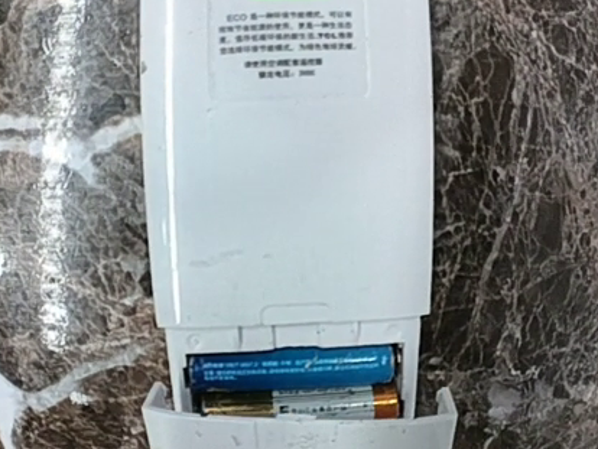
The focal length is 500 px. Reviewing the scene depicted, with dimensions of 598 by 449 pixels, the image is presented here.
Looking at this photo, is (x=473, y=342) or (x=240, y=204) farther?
(x=473, y=342)

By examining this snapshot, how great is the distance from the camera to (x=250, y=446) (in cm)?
7.7

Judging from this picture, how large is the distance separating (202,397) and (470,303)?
6.6 cm

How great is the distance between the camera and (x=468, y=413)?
0.12 m

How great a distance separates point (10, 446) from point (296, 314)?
90 mm

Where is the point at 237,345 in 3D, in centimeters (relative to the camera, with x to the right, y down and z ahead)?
(-1.2, 2.4, 9.5)

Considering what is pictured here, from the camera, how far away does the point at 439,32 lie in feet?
0.34

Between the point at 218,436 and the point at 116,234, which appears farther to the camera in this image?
the point at 116,234

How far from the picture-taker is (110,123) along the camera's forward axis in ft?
0.33

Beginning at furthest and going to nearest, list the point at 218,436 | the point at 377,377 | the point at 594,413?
the point at 594,413 > the point at 377,377 > the point at 218,436

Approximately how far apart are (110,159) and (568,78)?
110mm

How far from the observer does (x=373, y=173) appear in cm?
9.0

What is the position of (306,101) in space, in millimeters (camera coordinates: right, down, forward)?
(1, -22, 87)

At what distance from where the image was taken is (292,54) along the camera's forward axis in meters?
0.09

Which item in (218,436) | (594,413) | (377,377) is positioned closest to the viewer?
(218,436)

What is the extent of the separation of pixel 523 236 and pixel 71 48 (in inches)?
4.48

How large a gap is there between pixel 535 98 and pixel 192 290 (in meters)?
0.09

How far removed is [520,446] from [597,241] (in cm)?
6.1

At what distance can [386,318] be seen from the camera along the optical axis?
0.314ft

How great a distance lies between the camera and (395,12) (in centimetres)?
8.6

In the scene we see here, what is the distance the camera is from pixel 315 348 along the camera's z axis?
9.7cm

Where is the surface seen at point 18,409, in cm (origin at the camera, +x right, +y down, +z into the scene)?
(-7.3, 4.7, 10.7)

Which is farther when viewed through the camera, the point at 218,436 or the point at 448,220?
the point at 448,220
